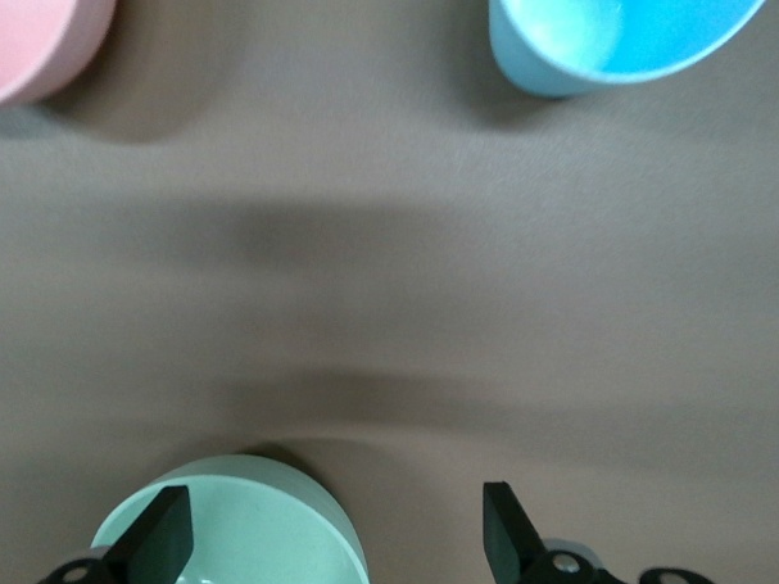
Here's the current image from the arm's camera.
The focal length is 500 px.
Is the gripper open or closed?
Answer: It is open.
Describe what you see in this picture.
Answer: A robot gripper with two black fingers is over a plain grey-brown surface, with pink, blue and mint green cups or bowls near the edges of the view.
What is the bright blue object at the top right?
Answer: It is a round, open container that looks like a cup or bowl.
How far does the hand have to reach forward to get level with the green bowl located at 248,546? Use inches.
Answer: 4.0
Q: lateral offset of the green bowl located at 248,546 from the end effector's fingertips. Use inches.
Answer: left 2.2
